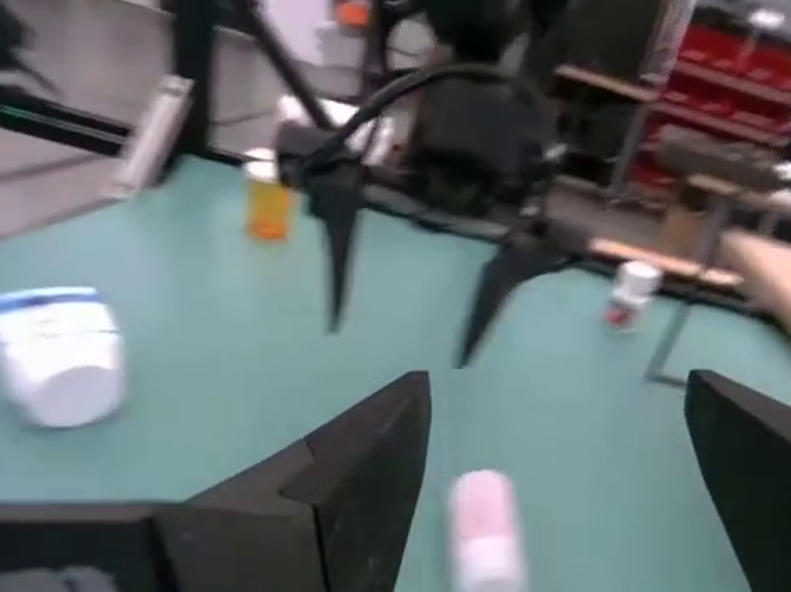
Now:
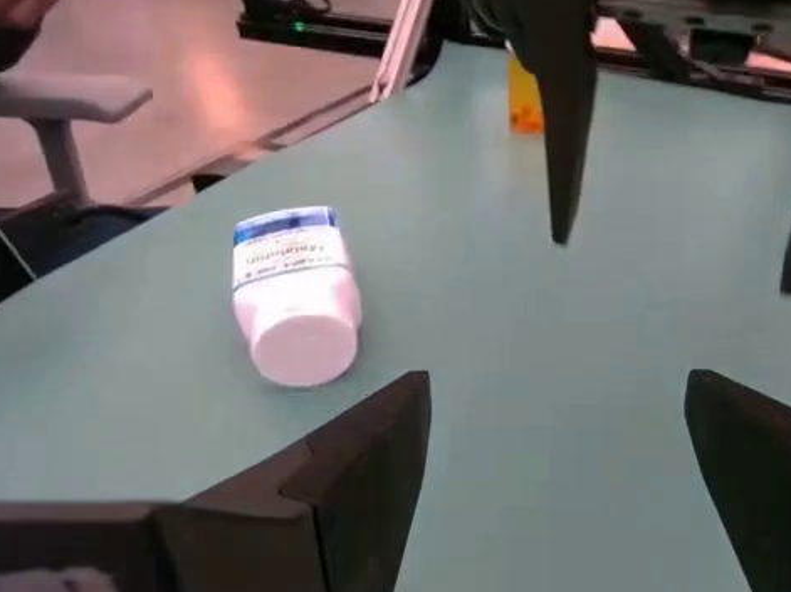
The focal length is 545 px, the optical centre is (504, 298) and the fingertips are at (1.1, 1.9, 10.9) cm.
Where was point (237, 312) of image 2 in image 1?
out of view
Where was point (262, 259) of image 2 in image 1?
[30, 325]
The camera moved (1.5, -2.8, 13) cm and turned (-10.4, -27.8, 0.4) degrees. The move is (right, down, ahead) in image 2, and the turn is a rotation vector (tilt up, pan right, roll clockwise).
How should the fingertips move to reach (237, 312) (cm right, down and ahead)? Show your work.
Same point in image 1: out of view, so can't triangulate
Depth ≈ 21.6 cm
Right of the camera = (x - centre x) × depth / focal length = (237 - 504) × 21.6 / 545 = -10.6 cm
Down from the camera = (y - centre y) × depth / focal length = (312 - 298) × 21.6 / 545 = 0.6 cm
Offset = (right, down, depth) - fingertips = (-10.6, 0.6, 21.6) - (1.1, 1.9, 10.9) = (-11.7, -1.3, 10.7) cm
Between the fingers? no
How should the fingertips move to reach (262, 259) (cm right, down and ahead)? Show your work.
Same point in image 1: (30, 325)
Lens distortion: small
Corrected for the turn = (30, 325) rotated by (10.4, 27.8, -0.4) degrees = (375, 231)
Parallax in x = 375 - 262 = 113 px
Pixels from centre = 375 - 504 = -129 px
Depth = (focal length × move right - pixels from centre × move ahead) / parallax = (545 × 1.5 - (-129) × 13) / 113 = (817.5 - (-1677)) / 113 = 2494.5 / 113 = 22.1 cm
Right of the camera = (x - centre x) × depth / focal length = (262 - 504) × 22.1 / 545 = -9.8 cm
Down from the camera = (y - centre y) × depth / focal length = (259 - 298) × 22.1 / 545 = -1.6 cm
Offset = (right, down, depth) - fingertips = (-9.8, -1.6, 22.1) - (1.1, 1.9, 10.9) = (-10.9, -3.5, 11.2) cm
Between the fingers? no
